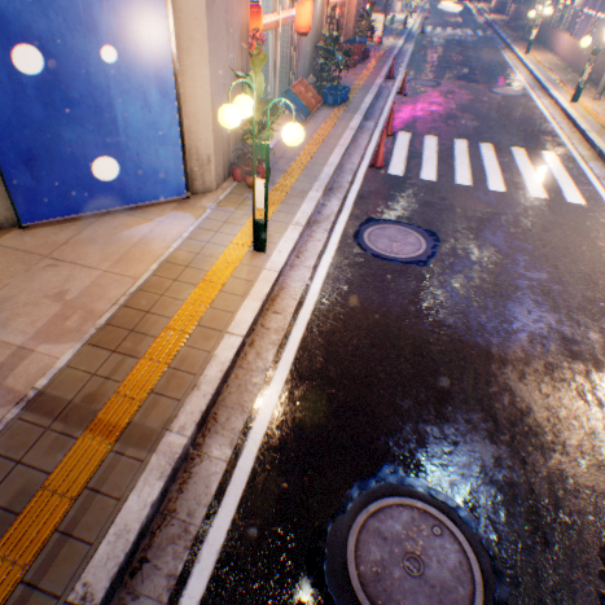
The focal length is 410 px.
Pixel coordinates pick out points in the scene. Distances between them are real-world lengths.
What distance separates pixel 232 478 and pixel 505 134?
1254 centimetres

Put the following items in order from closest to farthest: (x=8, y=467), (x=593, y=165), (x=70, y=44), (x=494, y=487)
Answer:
(x=8, y=467)
(x=494, y=487)
(x=70, y=44)
(x=593, y=165)

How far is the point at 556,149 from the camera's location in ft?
37.6

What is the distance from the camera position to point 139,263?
5810 mm

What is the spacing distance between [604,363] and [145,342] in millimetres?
5537

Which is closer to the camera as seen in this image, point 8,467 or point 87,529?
point 87,529

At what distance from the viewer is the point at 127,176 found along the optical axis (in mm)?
6484

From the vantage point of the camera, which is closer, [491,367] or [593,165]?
[491,367]

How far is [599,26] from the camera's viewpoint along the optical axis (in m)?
24.8

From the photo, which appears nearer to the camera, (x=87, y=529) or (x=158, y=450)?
(x=87, y=529)

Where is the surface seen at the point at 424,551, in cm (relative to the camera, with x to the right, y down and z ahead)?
(97, 200, 355)

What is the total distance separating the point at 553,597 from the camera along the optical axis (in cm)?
340

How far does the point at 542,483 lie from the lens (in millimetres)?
4087

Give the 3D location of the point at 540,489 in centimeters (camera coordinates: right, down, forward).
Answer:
(217, 170, 405)

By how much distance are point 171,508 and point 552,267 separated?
21.6 ft

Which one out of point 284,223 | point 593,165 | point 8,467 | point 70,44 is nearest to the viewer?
point 8,467

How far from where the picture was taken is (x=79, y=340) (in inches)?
182

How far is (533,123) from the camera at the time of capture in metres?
13.3

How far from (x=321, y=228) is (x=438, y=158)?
4873mm

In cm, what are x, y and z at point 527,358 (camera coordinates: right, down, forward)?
(275, 66, 531)

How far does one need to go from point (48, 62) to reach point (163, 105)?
158 centimetres

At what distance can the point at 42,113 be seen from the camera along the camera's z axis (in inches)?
212

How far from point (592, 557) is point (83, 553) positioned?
4019 millimetres
